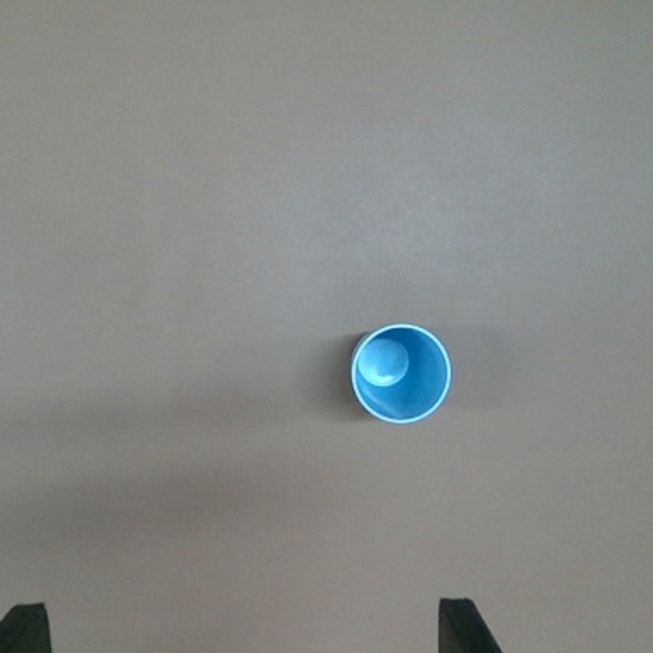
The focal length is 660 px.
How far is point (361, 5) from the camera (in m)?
0.595
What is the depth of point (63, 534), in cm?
65.4
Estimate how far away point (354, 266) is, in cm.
62.2
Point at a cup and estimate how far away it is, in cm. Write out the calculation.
Pixel: (398, 361)
Endpoints: (400, 323), (400, 422)
Span in pixels = 422 - 323 = 99 px
Actual span ≈ 8.9 cm
Depth = focal length × actual span / span in pixels = 660 × 8.9 / 99 = 59.3 cm
